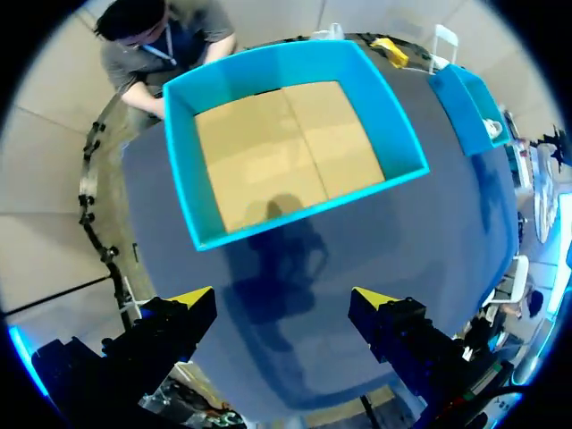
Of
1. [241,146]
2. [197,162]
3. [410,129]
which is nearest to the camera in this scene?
[410,129]

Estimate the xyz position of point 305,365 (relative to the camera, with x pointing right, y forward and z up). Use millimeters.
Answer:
(53, 372, -374)

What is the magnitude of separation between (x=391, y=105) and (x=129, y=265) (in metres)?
1.72

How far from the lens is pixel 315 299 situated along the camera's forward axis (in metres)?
0.37

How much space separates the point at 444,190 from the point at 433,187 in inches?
2.21

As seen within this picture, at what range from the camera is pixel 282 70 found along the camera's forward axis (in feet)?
0.97

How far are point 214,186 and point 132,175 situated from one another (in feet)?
0.80

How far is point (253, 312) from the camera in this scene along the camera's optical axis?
367 mm

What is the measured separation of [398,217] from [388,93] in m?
0.27

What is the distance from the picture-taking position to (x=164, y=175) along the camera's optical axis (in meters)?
0.36

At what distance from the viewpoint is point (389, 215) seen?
0.38 meters

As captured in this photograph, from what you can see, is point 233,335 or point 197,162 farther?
point 233,335

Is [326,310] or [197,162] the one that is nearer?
[197,162]

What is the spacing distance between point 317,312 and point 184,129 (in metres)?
0.45

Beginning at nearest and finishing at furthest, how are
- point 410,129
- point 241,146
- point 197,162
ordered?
point 410,129, point 197,162, point 241,146

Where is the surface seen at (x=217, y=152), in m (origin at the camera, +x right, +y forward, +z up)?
(-0.138, 0.357, 0.137)

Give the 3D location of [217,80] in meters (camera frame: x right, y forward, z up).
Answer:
(-0.126, 0.271, 0.261)

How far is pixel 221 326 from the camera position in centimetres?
36.4

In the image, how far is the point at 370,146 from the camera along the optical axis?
371 mm

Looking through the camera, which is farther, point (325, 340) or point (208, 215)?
point (325, 340)

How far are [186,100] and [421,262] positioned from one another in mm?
656

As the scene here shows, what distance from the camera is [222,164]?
35.8 centimetres

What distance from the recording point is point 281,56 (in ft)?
0.84
